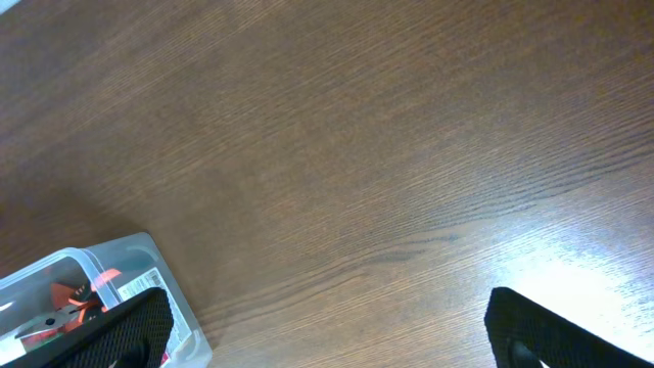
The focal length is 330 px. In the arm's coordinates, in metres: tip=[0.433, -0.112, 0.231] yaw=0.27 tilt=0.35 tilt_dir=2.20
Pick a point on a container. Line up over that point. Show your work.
Container: pixel (128, 255)
Where the gripper would land: (355, 193)
Offset right in the picture ≈ -0.215 m
Offset up in the picture ≈ -0.058 m
Picture right, in the arm's axes = (cos(yaw), sin(yaw)) = (cos(0.27), sin(0.27)) = (0.964, 0.267)
Picture up, in the arm's axes = (-sin(yaw), cos(yaw)) = (-0.267, 0.964)
Move = offset right · picture right + offset up · picture up = -0.215 · (0.964, 0.267) + (-0.058) · (-0.267, 0.964) = (-0.192, -0.113) m
Goal = tip + move = (0.433, -0.112) + (-0.192, -0.113) = (0.241, -0.225) m
Distance to move = √((-0.192)² + (-0.113)²) = 0.223 m
Lined up before the move (within 0.02 m)? 0.223 ≥ 0.02, so no
